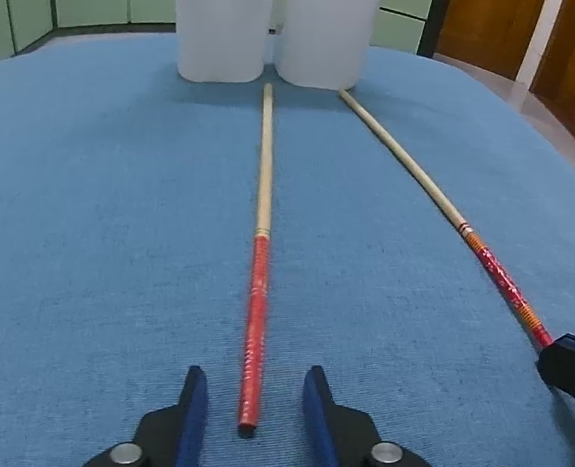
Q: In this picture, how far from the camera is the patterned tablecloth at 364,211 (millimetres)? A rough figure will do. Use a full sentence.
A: I'd need a view that shows the patterned tablecloth, and this one doesn't.
Q: At which pixel can you see the blue tablecloth, and how far away, in millimetres?
A: 26,222, 155 mm
